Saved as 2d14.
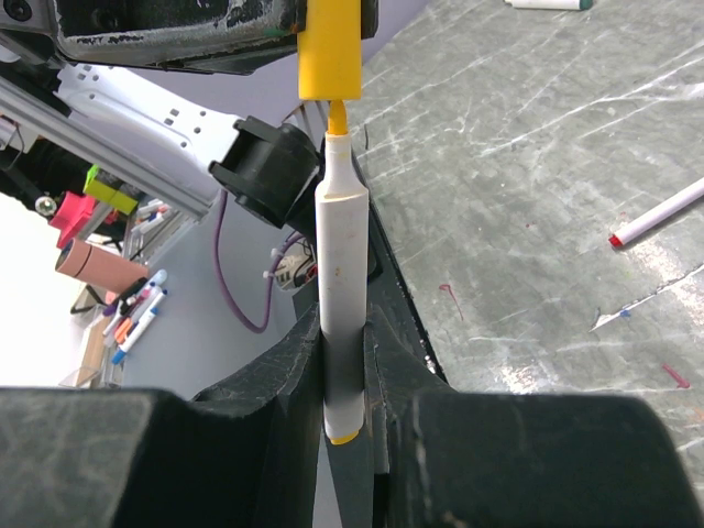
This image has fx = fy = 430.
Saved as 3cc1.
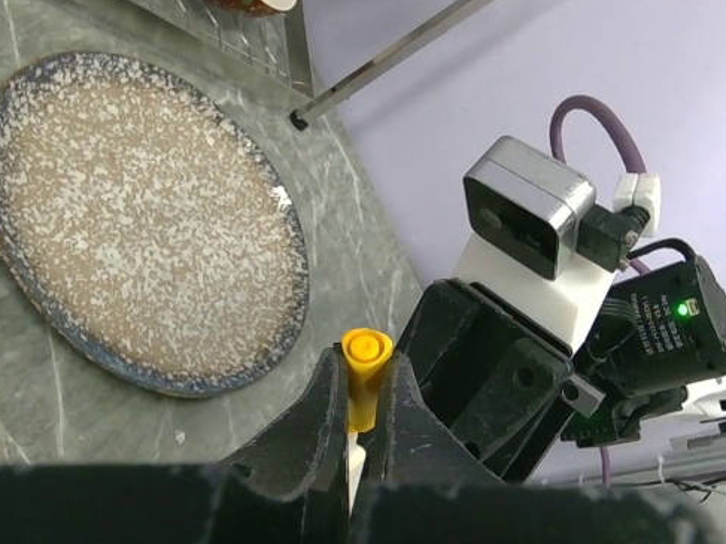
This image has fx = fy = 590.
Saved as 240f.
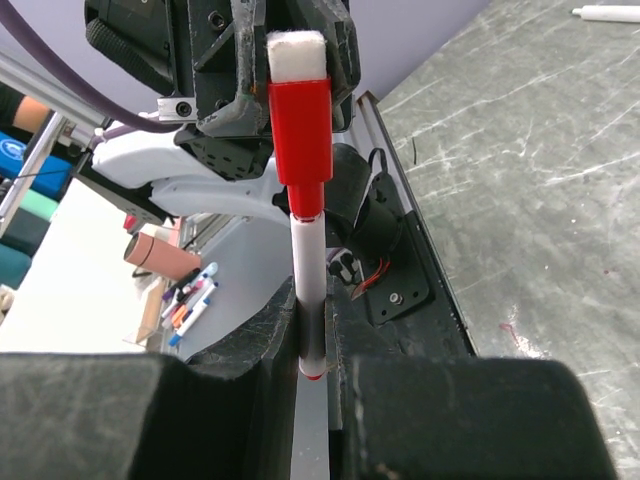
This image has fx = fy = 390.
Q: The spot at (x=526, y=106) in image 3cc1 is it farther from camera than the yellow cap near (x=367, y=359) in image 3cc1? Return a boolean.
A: True
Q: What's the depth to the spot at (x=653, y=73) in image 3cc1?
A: 63.4 cm.
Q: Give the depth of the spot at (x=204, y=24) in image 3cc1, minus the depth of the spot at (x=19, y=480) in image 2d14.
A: 53.9 cm.
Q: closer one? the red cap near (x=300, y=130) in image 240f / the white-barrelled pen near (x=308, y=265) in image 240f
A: The red cap.
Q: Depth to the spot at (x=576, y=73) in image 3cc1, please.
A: 66.7 cm.
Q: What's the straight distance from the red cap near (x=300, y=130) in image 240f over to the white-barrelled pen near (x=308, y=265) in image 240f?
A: 3.9 cm.
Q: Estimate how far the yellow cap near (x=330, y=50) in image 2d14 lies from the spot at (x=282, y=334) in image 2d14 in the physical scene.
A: 42.2 cm.
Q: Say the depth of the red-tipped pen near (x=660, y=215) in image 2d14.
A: 27.7 cm.
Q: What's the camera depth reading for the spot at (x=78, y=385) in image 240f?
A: 3.3 cm.
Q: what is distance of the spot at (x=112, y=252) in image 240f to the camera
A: 245.6 cm.
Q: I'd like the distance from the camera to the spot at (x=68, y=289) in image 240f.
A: 215.1 cm.
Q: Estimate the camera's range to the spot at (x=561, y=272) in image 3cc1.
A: 21.5 cm.
